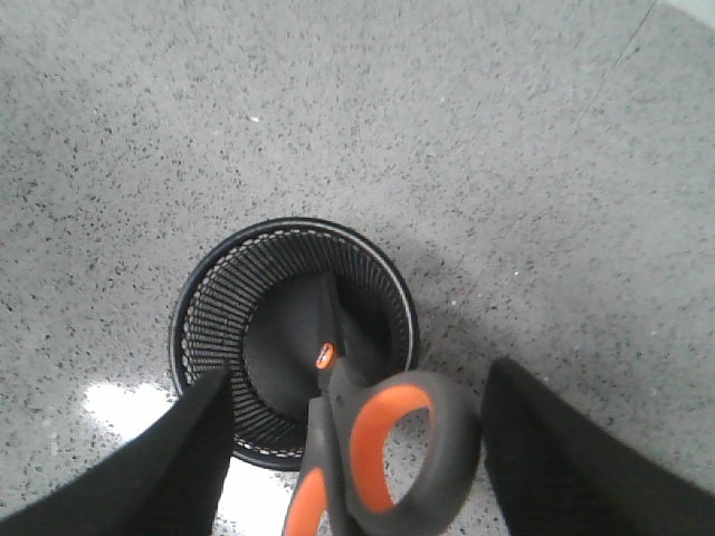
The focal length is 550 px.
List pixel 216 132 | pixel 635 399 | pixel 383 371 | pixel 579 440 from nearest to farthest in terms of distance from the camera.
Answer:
pixel 579 440
pixel 383 371
pixel 635 399
pixel 216 132

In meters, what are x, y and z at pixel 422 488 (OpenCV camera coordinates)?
(0.011, 0.042, 0.099)

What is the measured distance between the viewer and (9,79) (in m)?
0.32

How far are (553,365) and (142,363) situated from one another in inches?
8.49

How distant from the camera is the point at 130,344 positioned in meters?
0.29

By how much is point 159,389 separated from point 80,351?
0.152ft

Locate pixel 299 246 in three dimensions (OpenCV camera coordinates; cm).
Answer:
(-2.6, -0.4, 23.1)

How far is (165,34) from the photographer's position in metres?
0.33

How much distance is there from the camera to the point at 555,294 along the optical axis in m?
0.30

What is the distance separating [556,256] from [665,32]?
0.503 feet

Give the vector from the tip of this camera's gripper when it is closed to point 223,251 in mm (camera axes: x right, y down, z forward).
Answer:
(-52, -34, 86)

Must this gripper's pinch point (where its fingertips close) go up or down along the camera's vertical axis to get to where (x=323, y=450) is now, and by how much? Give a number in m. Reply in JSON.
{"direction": "down", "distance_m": 0.018}

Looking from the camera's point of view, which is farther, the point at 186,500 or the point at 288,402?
the point at 288,402

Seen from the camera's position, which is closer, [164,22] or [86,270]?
[86,270]

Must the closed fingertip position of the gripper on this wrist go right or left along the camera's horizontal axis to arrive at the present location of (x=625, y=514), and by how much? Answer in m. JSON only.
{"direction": "right", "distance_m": 0.029}

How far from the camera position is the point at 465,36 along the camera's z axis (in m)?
0.33

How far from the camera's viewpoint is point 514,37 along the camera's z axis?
32.6 centimetres

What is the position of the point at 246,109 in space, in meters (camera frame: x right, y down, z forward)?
(-0.067, -0.085, 0.317)

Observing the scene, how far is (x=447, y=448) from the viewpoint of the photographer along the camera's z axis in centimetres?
10.1

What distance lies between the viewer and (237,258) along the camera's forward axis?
0.21 m

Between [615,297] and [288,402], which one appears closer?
[288,402]

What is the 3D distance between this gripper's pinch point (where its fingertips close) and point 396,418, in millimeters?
8

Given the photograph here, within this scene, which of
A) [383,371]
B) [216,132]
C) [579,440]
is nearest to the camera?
[579,440]

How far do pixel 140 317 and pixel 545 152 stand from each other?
0.24 metres

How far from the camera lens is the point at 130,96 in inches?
12.54

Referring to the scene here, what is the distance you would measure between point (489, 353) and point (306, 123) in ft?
0.54

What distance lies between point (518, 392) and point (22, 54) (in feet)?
1.15
